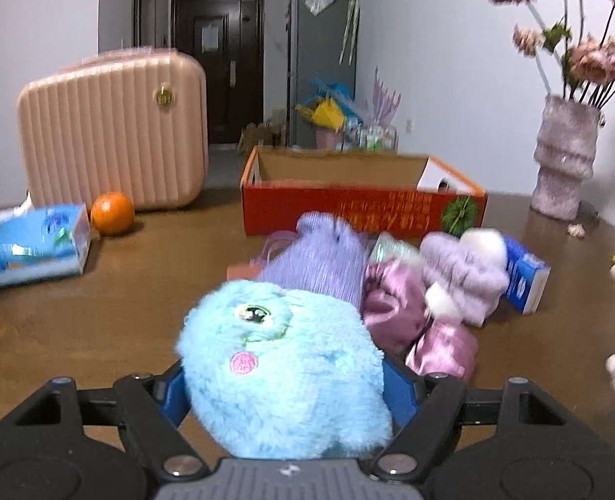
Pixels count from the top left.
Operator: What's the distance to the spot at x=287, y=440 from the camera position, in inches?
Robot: about 3.8 in
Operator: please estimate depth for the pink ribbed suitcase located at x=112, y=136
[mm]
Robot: about 459 mm
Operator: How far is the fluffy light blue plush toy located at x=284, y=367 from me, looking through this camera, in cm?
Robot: about 10.9 cm
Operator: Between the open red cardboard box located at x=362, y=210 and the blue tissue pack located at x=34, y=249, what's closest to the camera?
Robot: the blue tissue pack
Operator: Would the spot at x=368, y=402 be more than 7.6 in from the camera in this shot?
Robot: no
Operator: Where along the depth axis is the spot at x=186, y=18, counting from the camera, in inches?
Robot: about 150.2 in
